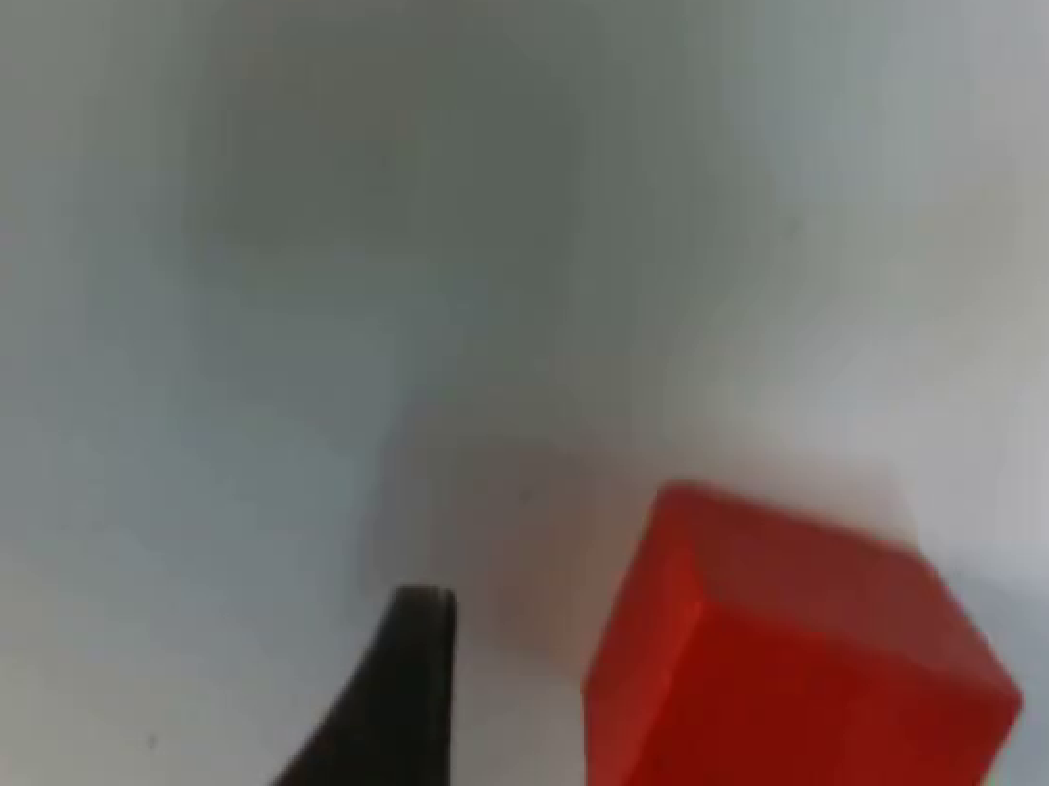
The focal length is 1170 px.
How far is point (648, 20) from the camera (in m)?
0.198
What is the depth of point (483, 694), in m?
0.233
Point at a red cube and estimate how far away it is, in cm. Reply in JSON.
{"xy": [794, 650], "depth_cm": 16.6}
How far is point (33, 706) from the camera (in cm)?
24.6
